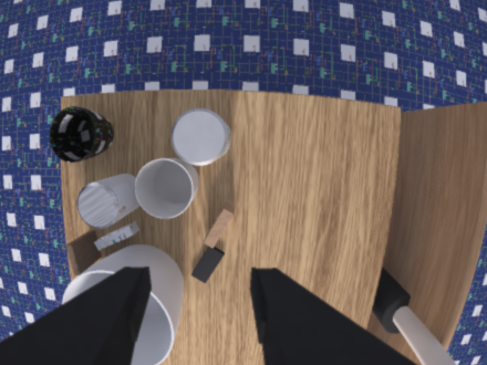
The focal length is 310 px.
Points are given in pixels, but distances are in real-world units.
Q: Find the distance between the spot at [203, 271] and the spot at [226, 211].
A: 12.8cm
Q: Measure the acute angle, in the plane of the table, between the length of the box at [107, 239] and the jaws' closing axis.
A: 25°
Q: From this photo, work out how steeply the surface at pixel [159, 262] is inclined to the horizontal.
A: 83°
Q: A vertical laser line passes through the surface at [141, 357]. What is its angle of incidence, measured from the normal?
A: 87°
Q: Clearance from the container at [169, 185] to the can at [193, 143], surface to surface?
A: 1.1cm
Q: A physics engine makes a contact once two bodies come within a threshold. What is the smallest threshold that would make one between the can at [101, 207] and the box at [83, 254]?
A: 6.7cm
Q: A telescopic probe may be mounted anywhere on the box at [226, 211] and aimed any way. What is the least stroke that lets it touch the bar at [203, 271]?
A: 1.3cm
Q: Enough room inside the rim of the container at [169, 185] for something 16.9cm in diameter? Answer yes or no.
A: no
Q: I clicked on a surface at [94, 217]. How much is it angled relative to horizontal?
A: 0°
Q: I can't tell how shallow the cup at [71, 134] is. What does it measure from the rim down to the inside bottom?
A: 8.4cm
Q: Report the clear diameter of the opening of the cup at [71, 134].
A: 8.3cm
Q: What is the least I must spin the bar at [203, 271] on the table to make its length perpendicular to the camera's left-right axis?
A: 29°
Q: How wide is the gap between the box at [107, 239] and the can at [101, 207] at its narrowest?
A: 2.1cm
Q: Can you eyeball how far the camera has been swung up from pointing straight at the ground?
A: 8°
